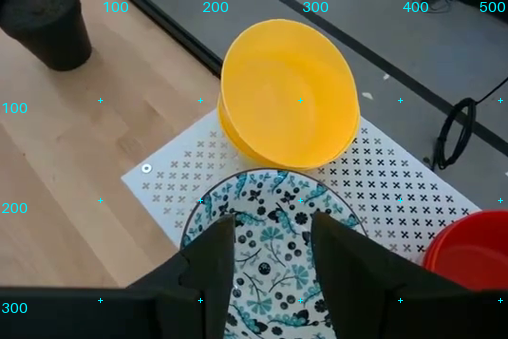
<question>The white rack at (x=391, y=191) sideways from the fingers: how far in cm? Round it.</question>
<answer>right by 12</answer>
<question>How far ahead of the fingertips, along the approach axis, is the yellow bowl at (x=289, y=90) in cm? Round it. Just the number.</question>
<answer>20</answer>
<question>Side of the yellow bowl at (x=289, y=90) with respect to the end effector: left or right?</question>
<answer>right</answer>
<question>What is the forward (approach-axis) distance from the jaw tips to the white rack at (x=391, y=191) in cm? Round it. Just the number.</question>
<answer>16</answer>
